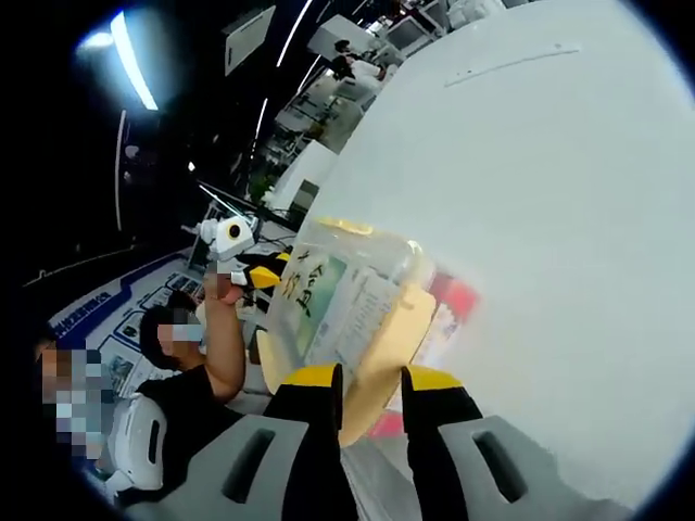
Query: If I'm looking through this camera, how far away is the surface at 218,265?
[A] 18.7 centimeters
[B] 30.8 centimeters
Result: B
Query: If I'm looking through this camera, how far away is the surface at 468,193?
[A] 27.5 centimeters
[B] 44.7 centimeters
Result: A
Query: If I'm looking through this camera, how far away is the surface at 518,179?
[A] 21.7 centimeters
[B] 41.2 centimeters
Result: A
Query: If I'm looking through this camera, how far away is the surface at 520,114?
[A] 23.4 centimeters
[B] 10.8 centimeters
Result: A
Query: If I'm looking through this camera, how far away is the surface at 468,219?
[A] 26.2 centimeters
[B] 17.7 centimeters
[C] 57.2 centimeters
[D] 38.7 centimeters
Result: A
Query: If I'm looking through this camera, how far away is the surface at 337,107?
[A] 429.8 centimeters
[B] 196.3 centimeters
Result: A
